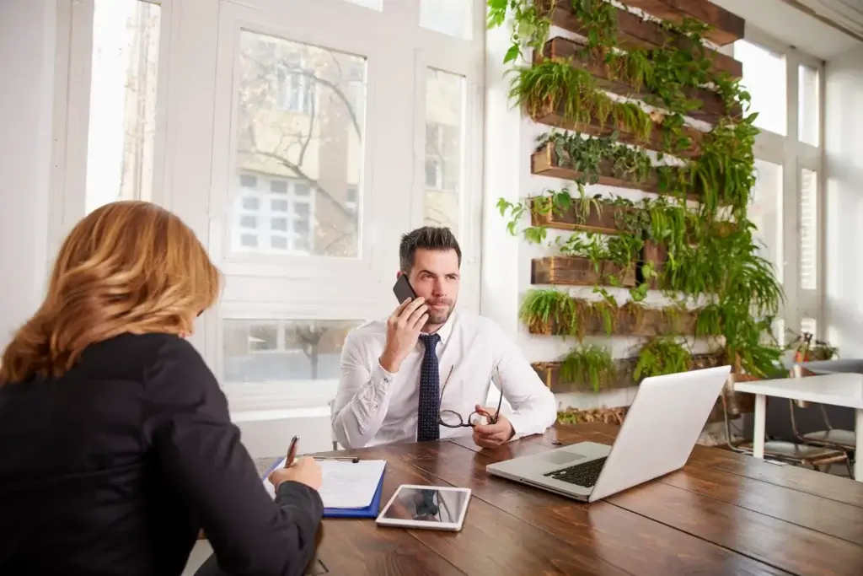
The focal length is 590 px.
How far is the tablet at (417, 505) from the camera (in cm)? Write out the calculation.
Endpoints: (384, 506), (466, 512)
True size ≈ 15.0 cm
Size in the image = sqrt((466 - 384)^2 + (512 - 506)^2) = 82 px
Depth = focal length * true size / size in the image = 590 * 15.0 / 82 = 107.9 cm
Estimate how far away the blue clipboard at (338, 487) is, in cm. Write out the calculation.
Endpoints: (264, 485), (382, 488)
True size ≈ 21.0 cm
Size in the image = sqrt((382 - 264)^2 + (488 - 485)^2) = 118 px
Depth = focal length * true size / size in the image = 590 * 21.0 / 118 = 105.0 cm
